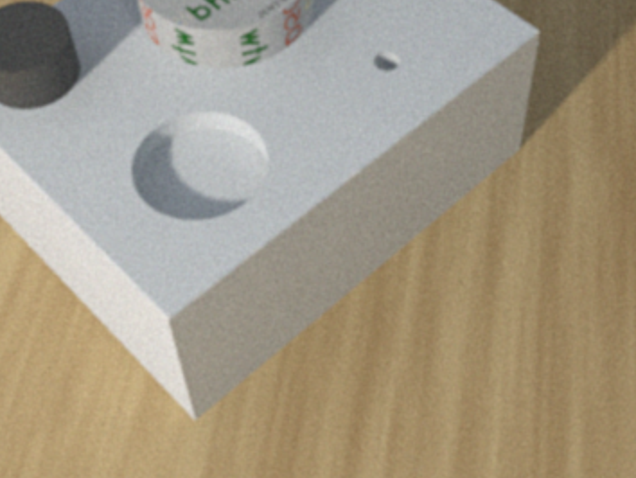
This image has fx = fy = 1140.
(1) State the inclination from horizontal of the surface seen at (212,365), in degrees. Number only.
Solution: 90
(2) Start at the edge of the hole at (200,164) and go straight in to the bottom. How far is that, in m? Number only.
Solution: 0.008
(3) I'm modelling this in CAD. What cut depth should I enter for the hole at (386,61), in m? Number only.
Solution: 0.006
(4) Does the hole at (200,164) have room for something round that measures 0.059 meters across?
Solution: no
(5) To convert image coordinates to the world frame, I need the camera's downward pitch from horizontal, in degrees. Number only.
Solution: 56
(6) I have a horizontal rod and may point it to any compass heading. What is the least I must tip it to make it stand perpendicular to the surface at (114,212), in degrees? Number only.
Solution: 90
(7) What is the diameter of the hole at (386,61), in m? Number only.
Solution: 0.008
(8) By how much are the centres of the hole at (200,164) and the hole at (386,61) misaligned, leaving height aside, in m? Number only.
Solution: 0.065
